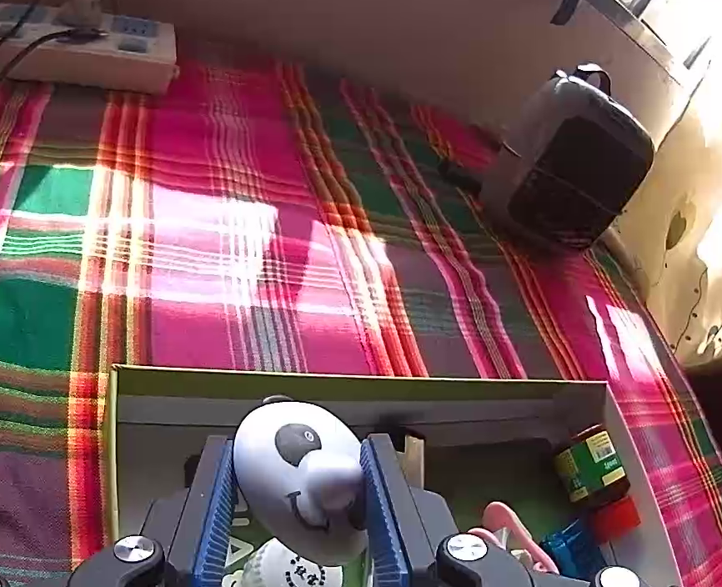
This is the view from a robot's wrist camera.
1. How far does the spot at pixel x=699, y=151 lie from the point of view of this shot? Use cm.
roughly 53.1 cm
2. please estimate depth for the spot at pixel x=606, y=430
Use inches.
roughly 9.8 in
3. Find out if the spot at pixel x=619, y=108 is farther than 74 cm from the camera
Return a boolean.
false
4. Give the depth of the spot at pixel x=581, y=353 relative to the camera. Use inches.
roughly 13.4 in
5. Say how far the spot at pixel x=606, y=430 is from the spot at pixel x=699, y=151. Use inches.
roughly 19.0 in
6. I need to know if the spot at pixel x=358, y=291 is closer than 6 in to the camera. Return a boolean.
false
